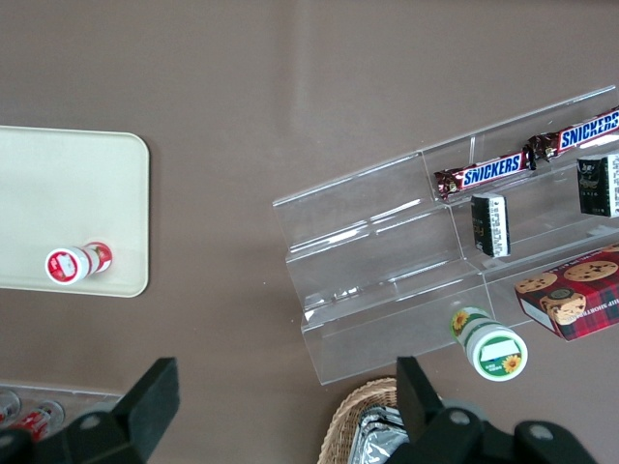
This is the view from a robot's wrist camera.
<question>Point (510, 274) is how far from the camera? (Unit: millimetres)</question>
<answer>Close to 500 mm.</answer>
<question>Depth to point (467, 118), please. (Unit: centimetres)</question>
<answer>The camera is 56.4 cm from point (467, 118).</answer>
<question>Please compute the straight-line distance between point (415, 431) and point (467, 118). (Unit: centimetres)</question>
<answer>Roughly 53.5 cm.</answer>
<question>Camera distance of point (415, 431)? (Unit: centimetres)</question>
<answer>11.7 cm.</answer>
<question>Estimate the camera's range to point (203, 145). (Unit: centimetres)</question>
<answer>Maybe 58.4 cm.</answer>
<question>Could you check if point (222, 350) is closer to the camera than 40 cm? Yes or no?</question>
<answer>no</answer>
